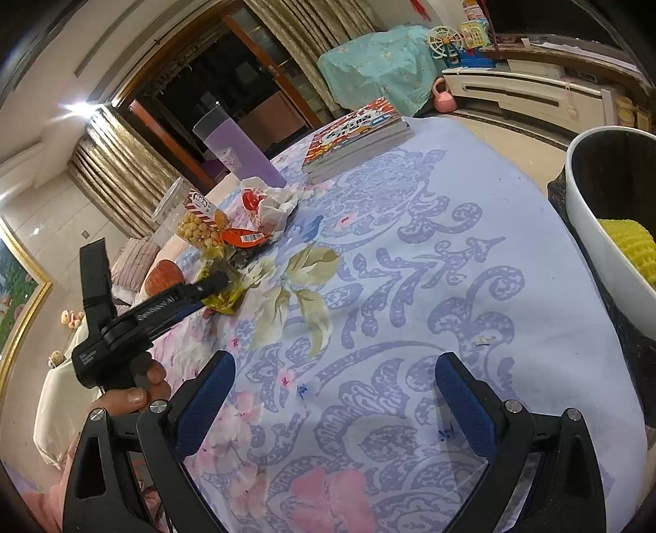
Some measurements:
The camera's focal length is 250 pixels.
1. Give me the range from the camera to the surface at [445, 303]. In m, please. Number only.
0.127
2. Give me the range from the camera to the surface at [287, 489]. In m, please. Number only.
0.107
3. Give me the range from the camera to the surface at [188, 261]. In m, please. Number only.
0.507
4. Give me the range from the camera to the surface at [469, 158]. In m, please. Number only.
0.182
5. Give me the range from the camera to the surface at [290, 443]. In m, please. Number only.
0.127
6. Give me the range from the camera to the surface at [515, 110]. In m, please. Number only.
0.806
